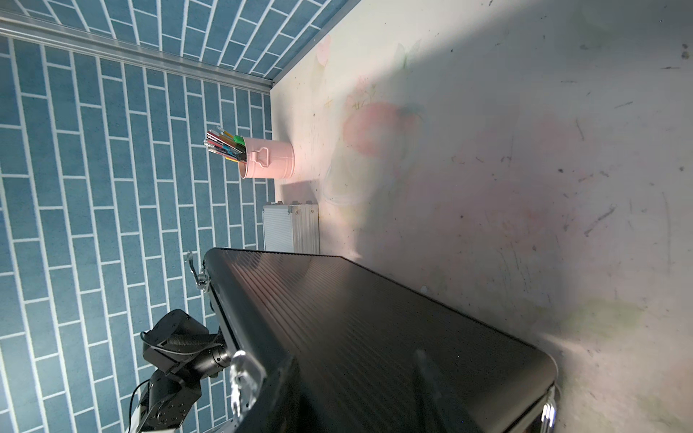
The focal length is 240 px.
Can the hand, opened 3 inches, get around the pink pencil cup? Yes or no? no
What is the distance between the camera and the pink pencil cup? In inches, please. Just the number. 22.4
